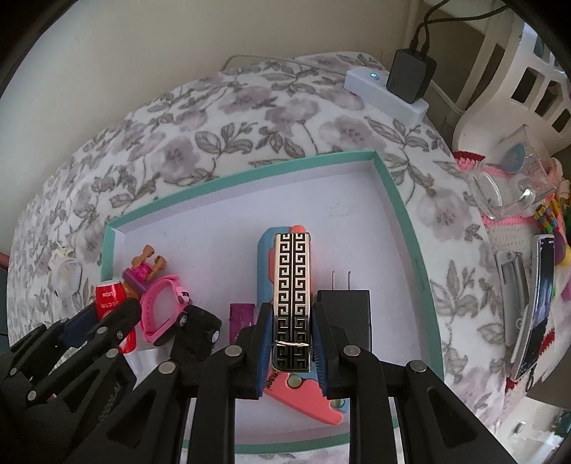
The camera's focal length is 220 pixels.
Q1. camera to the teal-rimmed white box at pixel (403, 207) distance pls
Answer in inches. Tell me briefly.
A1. It's roughly 6.3 inches from the lens.

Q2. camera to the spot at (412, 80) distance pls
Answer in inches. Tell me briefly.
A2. It's roughly 6.4 inches from the lens.

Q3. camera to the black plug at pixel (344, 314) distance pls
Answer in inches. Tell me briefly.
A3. It's roughly 5.6 inches from the lens.

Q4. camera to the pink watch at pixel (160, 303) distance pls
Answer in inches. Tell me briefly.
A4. It's roughly 7.2 inches from the lens.

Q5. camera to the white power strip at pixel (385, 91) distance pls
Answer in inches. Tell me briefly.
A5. It's roughly 7.9 inches from the lens.

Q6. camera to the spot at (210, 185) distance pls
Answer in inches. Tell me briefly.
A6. It's roughly 7.1 inches from the lens.

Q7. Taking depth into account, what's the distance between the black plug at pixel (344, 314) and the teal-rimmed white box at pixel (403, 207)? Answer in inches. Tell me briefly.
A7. Around 3.8 inches.

